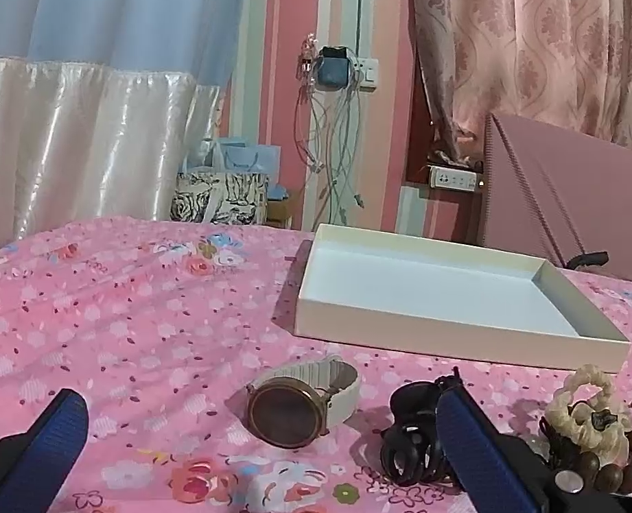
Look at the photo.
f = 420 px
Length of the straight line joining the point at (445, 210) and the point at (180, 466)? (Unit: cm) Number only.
112.0

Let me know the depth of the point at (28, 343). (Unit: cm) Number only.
23.9

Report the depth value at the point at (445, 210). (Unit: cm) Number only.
118.5

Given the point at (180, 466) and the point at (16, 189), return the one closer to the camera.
point at (180, 466)

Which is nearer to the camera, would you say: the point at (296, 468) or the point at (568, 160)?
point at (296, 468)

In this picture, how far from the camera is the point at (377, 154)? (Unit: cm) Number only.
113.9

